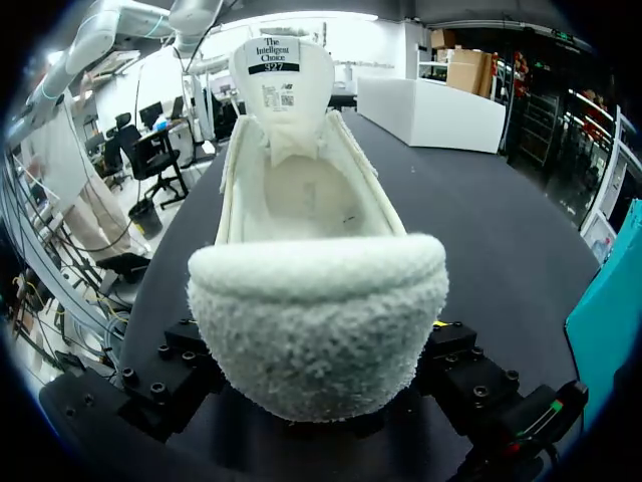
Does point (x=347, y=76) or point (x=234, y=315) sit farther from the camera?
Point (x=347, y=76)
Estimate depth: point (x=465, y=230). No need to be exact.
19 cm
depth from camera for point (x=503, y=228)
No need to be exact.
19 cm
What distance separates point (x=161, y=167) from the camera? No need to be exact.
151 cm
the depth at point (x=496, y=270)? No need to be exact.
15 cm
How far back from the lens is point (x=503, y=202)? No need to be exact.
24 cm
